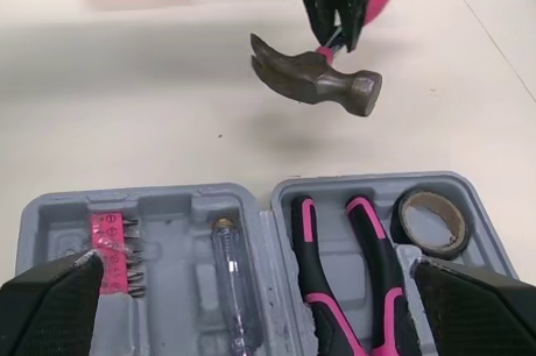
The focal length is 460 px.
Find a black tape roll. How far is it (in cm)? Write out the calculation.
Location: (421, 198)
Endpoints: (393, 208), (469, 238)
Span in the image = √((469 − 393)² + (238 − 208)²) = 82 px
True span ≈ 4.2 cm
Depth = focal length × true span ÷ span in the image = 460 × 4.2 ÷ 82 = 23.6 cm
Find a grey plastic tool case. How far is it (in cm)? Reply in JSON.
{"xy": [170, 330], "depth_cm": 21.1}
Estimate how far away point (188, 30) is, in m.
0.333
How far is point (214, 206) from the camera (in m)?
0.232
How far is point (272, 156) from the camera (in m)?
0.278
